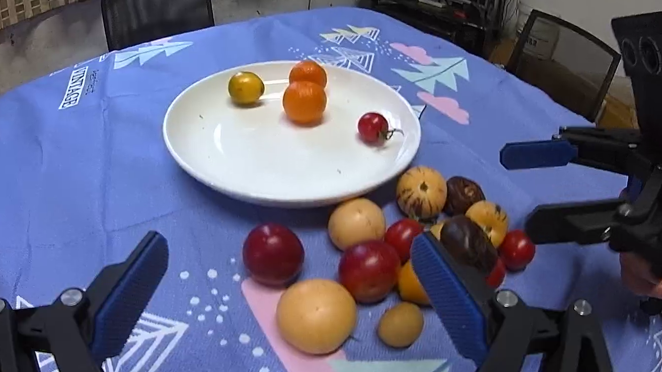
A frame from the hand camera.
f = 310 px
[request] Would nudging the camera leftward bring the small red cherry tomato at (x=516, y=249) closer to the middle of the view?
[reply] no
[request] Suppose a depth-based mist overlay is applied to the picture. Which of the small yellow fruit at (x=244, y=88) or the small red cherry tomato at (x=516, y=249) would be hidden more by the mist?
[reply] the small yellow fruit
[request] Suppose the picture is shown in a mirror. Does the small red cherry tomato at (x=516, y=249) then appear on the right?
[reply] no
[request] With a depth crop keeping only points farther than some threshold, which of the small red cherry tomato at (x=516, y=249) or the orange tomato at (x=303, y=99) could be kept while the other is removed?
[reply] the orange tomato
